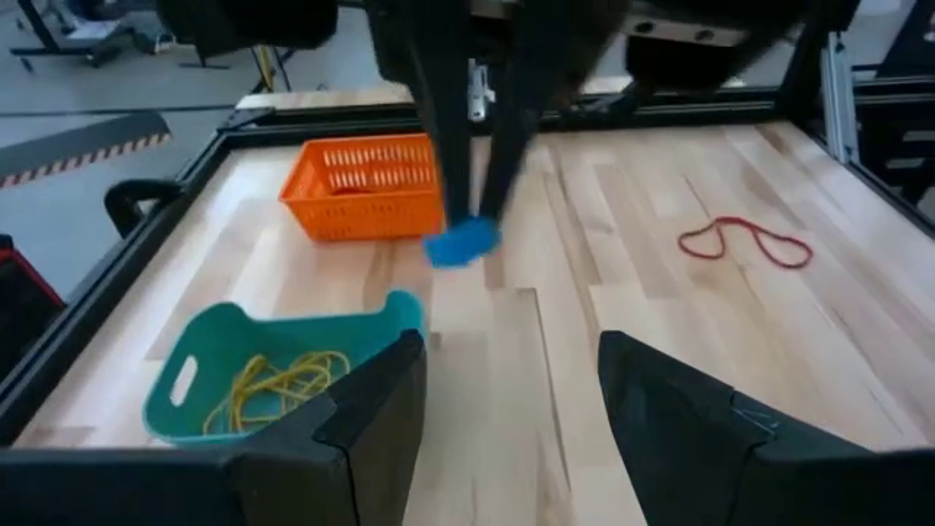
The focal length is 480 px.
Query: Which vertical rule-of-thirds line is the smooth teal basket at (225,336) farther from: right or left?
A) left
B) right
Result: B)
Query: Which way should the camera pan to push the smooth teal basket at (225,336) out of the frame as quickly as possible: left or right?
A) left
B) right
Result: B)
